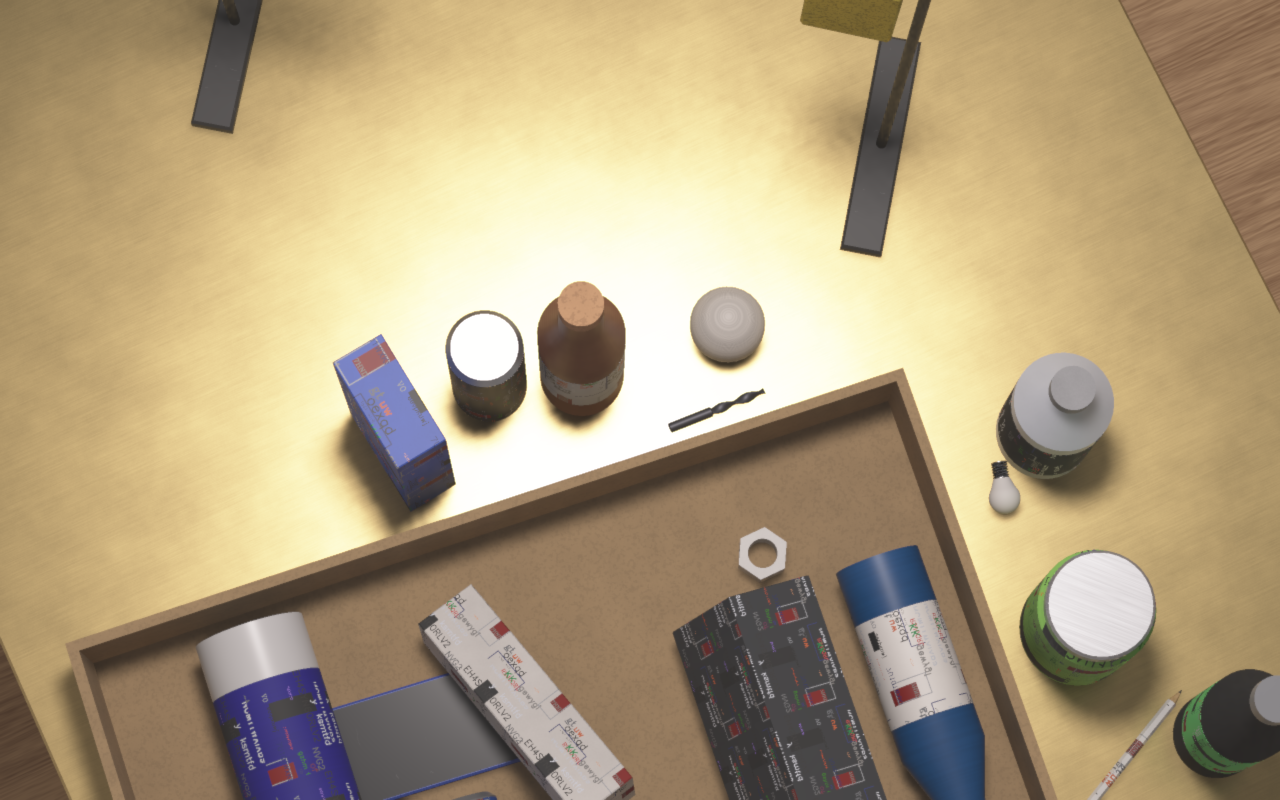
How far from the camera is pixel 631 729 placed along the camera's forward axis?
248.7 cm

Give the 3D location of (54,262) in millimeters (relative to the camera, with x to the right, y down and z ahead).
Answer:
(-416, -98, 2548)

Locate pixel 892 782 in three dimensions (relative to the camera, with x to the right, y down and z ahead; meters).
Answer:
(0.175, 0.265, 2.483)

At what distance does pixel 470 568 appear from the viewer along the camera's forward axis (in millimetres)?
2507

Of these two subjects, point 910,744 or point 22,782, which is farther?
point 22,782

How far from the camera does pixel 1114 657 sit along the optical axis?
237.5cm

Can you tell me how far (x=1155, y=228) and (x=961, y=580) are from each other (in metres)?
0.303

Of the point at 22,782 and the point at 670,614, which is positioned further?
the point at 22,782

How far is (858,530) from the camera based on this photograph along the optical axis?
2516mm

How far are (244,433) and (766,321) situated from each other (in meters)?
0.377

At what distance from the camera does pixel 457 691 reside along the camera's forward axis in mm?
2482

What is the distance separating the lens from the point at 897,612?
2445mm

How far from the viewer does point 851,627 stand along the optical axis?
8.211ft

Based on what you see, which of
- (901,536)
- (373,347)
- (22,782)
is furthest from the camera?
(22,782)

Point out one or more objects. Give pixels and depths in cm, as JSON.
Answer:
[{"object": "bottle", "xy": [1054, 415], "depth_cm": 239.8}]

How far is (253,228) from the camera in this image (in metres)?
2.555

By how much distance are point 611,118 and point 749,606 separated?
15.56 inches

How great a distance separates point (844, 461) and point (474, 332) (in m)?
0.295
